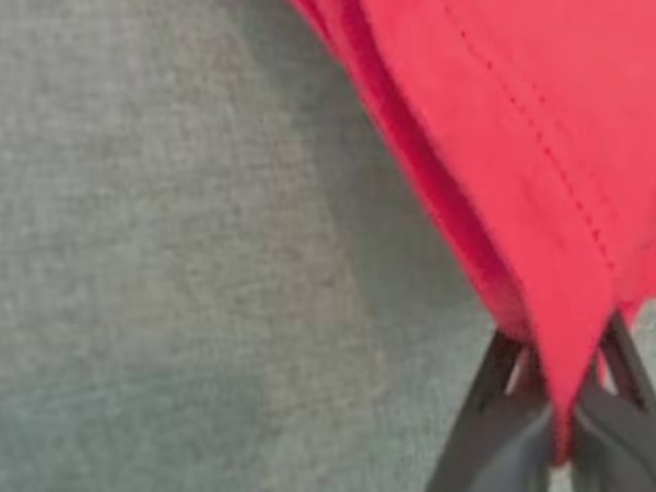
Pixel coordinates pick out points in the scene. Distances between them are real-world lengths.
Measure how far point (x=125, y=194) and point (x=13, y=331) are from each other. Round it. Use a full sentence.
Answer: Point (x=13, y=331) lies at a distance from point (x=125, y=194) of about 1 inch.
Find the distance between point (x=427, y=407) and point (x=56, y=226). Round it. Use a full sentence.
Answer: Point (x=427, y=407) and point (x=56, y=226) are 3 inches apart.
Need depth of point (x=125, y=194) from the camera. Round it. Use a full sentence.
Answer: Point (x=125, y=194) sits 5 inches from the camera.
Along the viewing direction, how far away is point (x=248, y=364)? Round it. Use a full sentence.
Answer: The camera is separated from point (x=248, y=364) by 5 inches.
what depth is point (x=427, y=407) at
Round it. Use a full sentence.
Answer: Seen from the camera, point (x=427, y=407) lies at a depth of 5 inches.
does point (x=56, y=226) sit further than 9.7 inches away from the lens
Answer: Nope.
